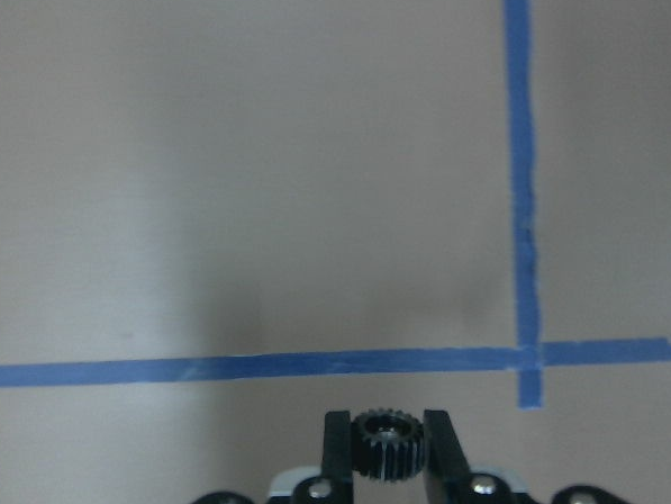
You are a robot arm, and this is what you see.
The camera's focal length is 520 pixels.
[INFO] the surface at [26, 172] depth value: 0.21m
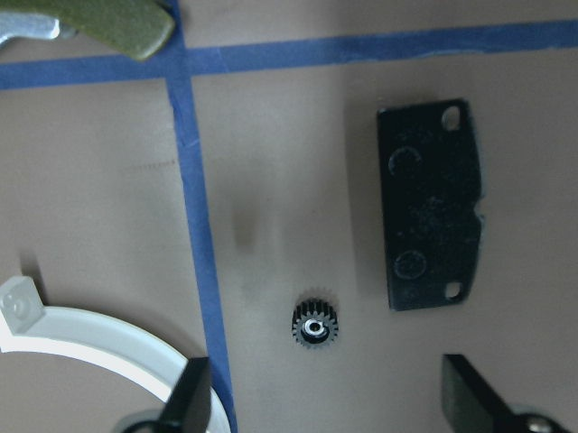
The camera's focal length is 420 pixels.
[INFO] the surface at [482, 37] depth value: 0.16m
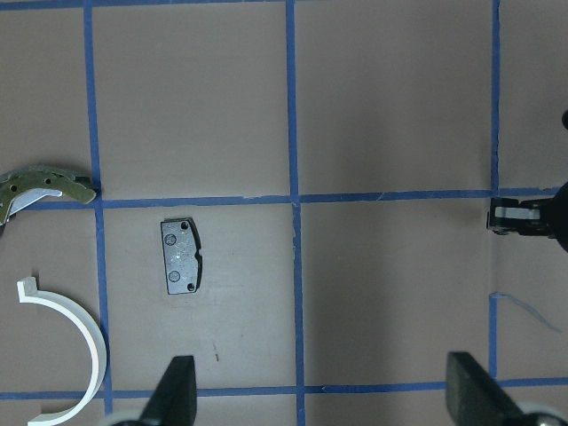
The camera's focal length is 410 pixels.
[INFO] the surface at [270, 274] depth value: 0.51m
